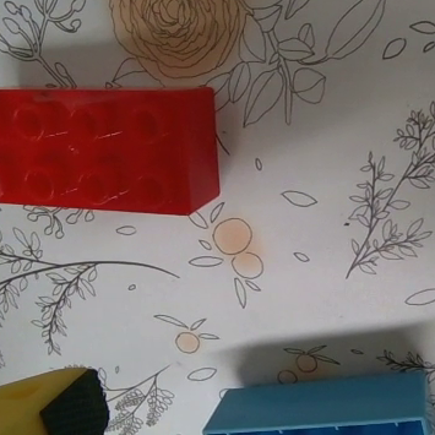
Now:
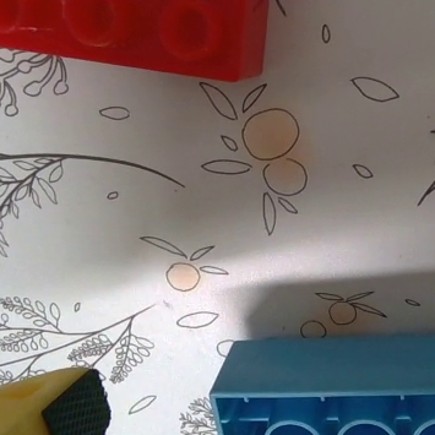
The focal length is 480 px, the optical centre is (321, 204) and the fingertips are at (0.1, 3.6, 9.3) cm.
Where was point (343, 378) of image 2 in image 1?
[297, 415]
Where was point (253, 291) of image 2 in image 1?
[237, 350]
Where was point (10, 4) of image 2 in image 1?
[46, 185]
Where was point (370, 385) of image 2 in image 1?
[315, 419]
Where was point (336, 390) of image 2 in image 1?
[290, 424]
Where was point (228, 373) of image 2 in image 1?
[217, 414]
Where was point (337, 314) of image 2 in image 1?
[302, 364]
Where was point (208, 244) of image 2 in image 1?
[202, 317]
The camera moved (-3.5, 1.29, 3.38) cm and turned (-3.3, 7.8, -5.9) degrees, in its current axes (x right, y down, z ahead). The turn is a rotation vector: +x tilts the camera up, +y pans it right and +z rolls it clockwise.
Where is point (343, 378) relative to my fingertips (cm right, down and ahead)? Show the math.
Same point in image 1: (297, 415)
Lens distortion: small
Corrected for the turn = (297, 415) rotated by (3.3, -7.8, 5.9) degrees = (212, 380)
Shift in x = 212 - 343 = -131 px
Pixels from centre = 212 - 321 = -109 px
Depth = (focal length * move right - pixels from centre * move ahead) / shift = (480 * (-3.5) - (-109) * 3.38) / (-131) = (-1680 - (-368.42)) / (-131) = -1311.58 / (-131) = 10.0 cm
Right of the camera = (x - centre x) * depth / focal length = (343 - 321) * 10.0 / 480 = 0.5 cm
Down from the camera = (y - centre y) * depth / focal length = (378 - 204) * 10.0 / 480 = 3.6 cm
Offset = (right, down, depth) - fingertips = (0.5, 3.6, 10.0) - (0.1, 3.6, 9.3) = (0.4, 0.0, 0.7) cm
Between the fingers? maybe
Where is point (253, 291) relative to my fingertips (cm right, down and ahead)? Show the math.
Same point in image 1: (237, 350)
Lens distortion: small
Corrected for the turn = (237, 350) rotated by (3.3, -7.8, 5.9) degrees = (156, 312)
Shift in x = 156 - 253 = -97 px
Pixels from centre = 156 - 321 = -165 px
Depth = (focal length * move right - pixels from centre * move ahead) / shift = (480 * (-3.5) - (-165) * 3.38) / (-97) = (-1680 - (-557.7)) / (-97) = -1122.3 / (-97) = 11.6 cm
Right of the camera = (x - centre x) * depth / focal length = (253 - 321) * 11.6 / 480 = -1.6 cm
Down from the camera = (y - centre y) * depth / focal length = (291 - 204) * 11.6 / 480 = 2.1 cm
Offset = (right, down, depth) - fingertips = (-1.6, 2.1, 11.6) - (0.1, 3.6, 9.3) = (-1.7, -1.5, 2.3) cm
Between the fingers? no
